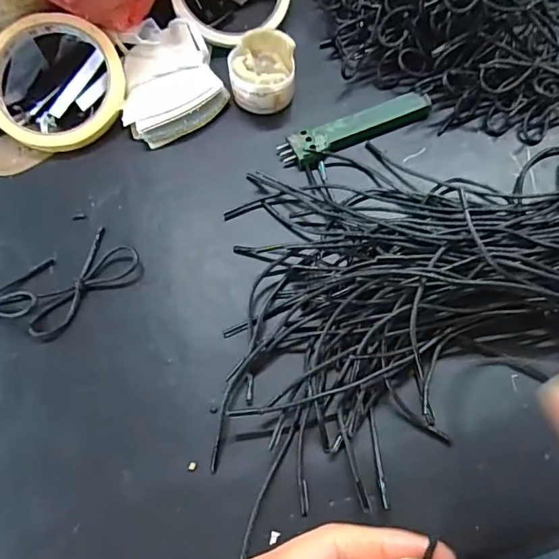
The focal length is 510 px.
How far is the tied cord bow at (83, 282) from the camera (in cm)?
30.3
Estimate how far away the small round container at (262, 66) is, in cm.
34.9
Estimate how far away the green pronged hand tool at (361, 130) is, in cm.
34.7
